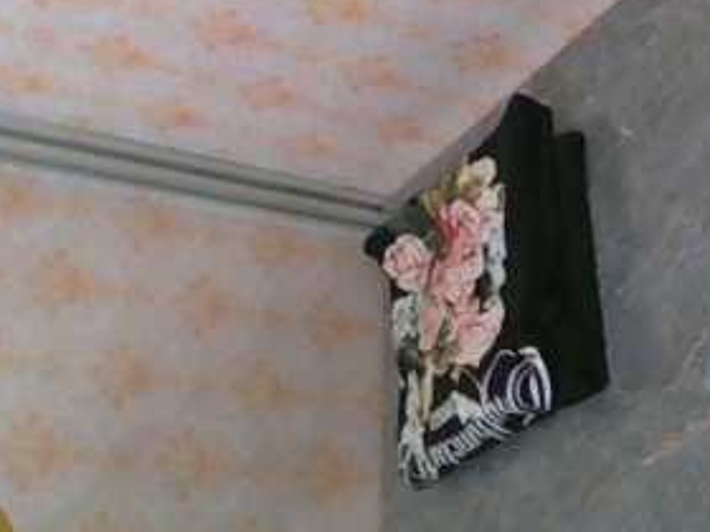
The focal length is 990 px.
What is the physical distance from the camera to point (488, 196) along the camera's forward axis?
715 mm

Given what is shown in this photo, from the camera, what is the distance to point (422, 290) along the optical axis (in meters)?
0.795

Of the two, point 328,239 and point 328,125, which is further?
point 328,239

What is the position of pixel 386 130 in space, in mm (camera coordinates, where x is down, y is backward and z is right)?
(-122, -889, 29)

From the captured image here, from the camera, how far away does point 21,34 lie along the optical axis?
0.775 meters

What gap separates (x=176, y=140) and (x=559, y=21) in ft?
1.246

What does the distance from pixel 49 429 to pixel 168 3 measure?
35.6 cm

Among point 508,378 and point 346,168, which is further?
point 346,168

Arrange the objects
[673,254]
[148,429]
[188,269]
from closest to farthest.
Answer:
1. [673,254]
2. [148,429]
3. [188,269]

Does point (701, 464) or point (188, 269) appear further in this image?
point (188, 269)

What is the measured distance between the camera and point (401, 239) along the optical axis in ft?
2.732

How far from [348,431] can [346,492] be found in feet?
0.181

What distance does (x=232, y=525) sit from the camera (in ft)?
2.893

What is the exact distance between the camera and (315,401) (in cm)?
95.0

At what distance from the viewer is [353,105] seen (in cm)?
85.3

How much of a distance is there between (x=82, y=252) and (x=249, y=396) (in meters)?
0.193

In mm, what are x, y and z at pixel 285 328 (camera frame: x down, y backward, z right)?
(57, -962, -63)

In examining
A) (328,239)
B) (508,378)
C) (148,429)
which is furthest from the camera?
(328,239)

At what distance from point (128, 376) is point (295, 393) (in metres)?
0.149

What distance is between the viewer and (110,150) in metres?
0.915

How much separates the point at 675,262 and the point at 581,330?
8.0cm

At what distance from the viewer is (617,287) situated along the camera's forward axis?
61.5 centimetres

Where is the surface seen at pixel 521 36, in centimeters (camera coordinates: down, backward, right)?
(-17.6, -74.0, 12.6)
